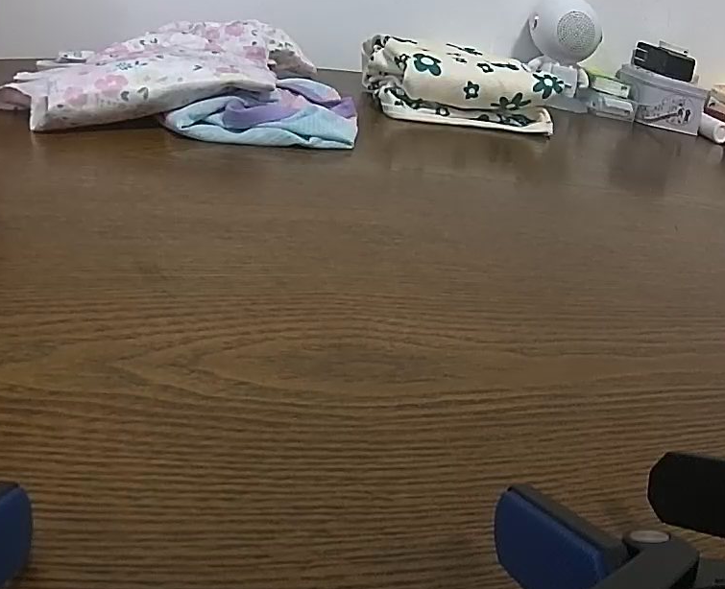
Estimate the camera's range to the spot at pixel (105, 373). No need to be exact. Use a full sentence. The camera is separated from the spot at pixel (105, 373) by 21 centimeters.
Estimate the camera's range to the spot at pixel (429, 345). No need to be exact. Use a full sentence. The camera is separated from the spot at pixel (429, 345) by 26 centimeters.
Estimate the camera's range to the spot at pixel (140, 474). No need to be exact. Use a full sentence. The camera is separated from the spot at pixel (140, 474) by 18 centimeters.
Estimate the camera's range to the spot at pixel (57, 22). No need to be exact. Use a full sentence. The camera is separated from the spot at pixel (57, 22) by 70 centimeters.
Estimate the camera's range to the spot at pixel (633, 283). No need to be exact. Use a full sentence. The camera is separated from the spot at pixel (633, 283) by 34 centimeters.
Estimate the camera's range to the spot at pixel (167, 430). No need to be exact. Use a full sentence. The camera is separated from the spot at pixel (167, 430) by 20 centimeters.
